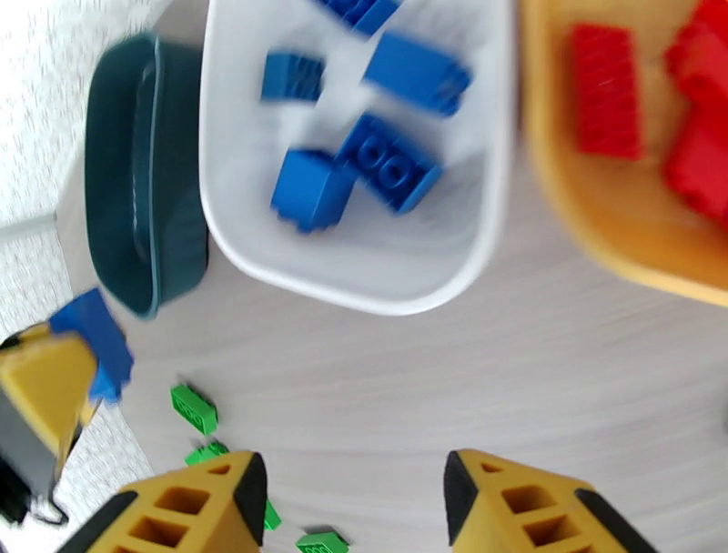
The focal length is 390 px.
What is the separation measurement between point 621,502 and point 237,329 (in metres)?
0.34

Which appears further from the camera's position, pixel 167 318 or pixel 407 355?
pixel 167 318

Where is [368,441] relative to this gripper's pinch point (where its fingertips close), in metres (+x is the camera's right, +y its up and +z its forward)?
(0.004, -0.074, 0.187)

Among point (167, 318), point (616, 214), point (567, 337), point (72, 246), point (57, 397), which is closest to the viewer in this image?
point (57, 397)

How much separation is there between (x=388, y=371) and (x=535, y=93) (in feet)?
0.63

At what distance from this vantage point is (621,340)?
0.16 meters

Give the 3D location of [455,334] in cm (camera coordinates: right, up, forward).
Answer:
(5.5, -3.0, 21.6)

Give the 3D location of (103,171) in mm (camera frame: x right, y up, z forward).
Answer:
(-265, 114, 315)

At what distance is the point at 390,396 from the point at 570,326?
0.13 metres

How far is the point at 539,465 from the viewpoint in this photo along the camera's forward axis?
20.7 centimetres

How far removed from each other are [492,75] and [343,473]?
0.32m

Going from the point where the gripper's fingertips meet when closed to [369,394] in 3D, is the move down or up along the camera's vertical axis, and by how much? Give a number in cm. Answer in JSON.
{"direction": "down", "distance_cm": 3.0}

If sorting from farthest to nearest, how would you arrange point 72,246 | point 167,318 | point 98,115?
1. point 72,246
2. point 167,318
3. point 98,115

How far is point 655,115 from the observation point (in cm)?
12.3

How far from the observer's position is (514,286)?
7.47 inches

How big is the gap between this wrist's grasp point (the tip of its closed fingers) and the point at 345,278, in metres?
0.10

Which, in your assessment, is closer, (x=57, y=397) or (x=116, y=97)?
(x=57, y=397)

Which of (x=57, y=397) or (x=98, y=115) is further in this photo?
(x=98, y=115)

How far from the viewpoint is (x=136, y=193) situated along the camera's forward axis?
1.159 feet

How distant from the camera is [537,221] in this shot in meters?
0.17

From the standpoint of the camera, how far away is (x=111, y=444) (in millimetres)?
652

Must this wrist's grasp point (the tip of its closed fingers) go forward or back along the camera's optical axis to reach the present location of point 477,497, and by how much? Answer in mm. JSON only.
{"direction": "back", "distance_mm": 24}

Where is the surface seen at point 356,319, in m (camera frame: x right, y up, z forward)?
(-0.002, -0.025, 0.250)

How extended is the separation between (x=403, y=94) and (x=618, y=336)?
6.44 inches

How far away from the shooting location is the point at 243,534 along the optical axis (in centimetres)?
6.8

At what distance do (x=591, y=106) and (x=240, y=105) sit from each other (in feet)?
0.61

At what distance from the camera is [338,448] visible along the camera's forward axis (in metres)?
0.30
